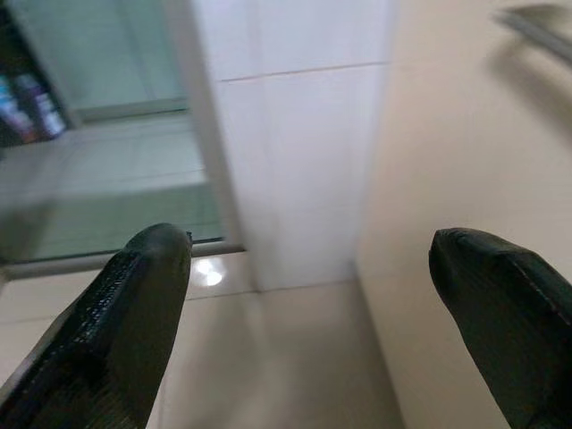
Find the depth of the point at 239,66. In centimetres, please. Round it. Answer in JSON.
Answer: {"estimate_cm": 51}
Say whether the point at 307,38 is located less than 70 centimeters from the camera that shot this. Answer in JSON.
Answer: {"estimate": true}
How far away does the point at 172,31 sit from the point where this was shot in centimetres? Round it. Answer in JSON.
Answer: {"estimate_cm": 54}
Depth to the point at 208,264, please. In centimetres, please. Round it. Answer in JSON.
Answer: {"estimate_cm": 95}
